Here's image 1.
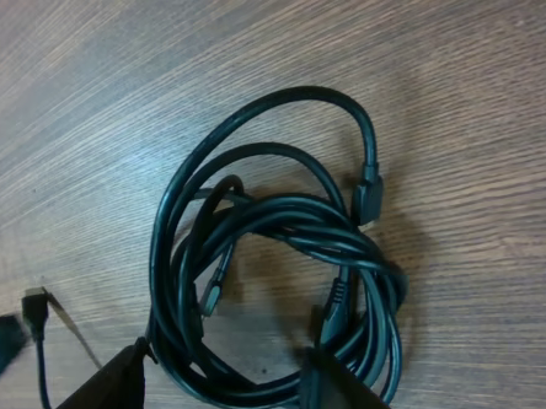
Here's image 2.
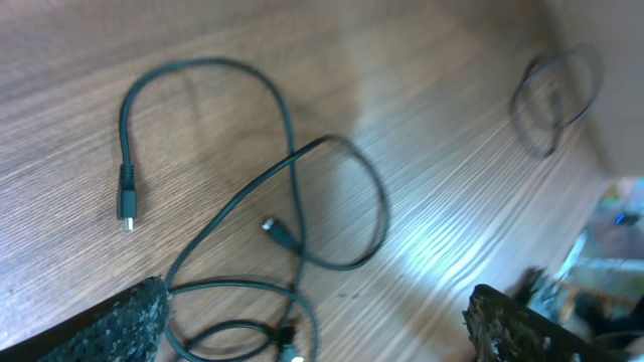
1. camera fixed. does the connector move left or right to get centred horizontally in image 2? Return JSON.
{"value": "right"}
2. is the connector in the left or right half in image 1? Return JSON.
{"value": "right"}
